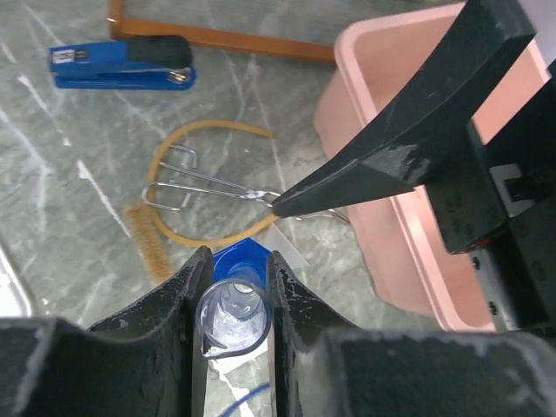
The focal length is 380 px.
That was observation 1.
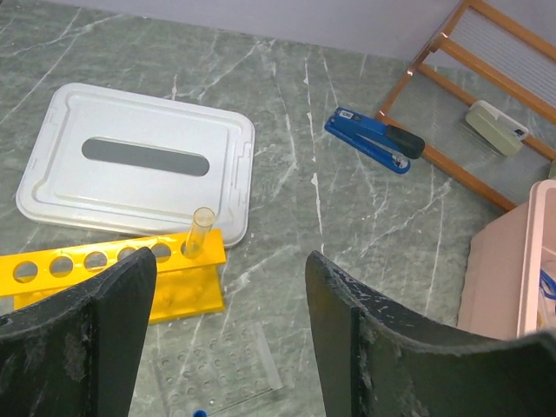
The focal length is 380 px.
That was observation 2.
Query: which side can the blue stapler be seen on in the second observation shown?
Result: right
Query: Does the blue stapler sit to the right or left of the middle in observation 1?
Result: left
